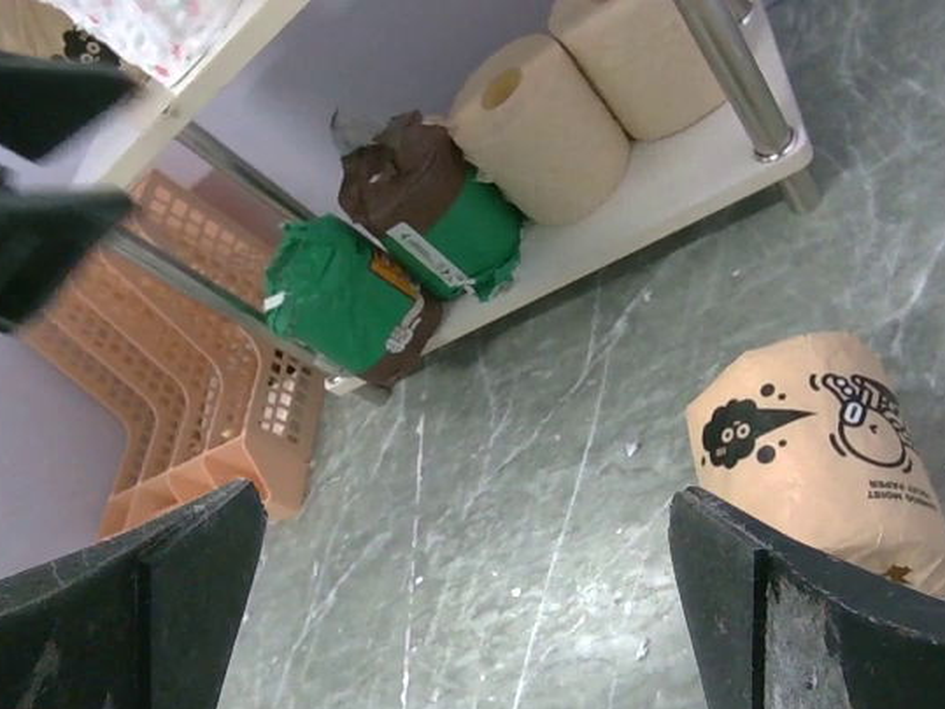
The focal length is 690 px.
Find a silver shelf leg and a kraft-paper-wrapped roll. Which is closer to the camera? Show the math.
Silver shelf leg: pixel (733, 71), depth ≈ 42.1 cm
Kraft-paper-wrapped roll: pixel (532, 123), depth ≈ 51.0 cm
Depths: 42.1 < 51.0
Answer: silver shelf leg
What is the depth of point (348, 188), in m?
0.588
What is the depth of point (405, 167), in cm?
55.2
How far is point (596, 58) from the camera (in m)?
0.504
